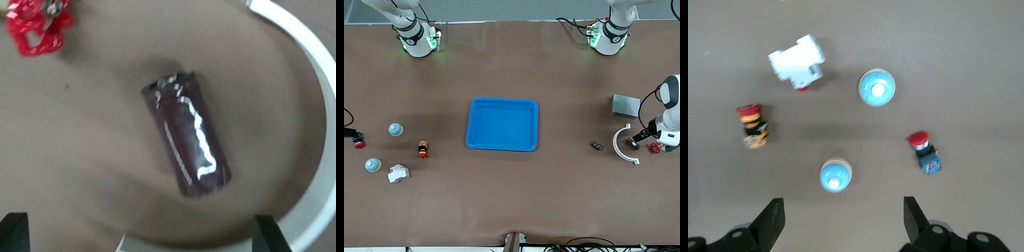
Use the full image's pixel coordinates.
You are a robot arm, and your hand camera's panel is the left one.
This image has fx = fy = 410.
the dark capacitor at (186, 136) depth value: 8.4 inches
lens-to-pixel (314, 228) distance: 8.8 inches
front-most of pixel (41, 33), pixel (99, 193): pixel (41, 33)
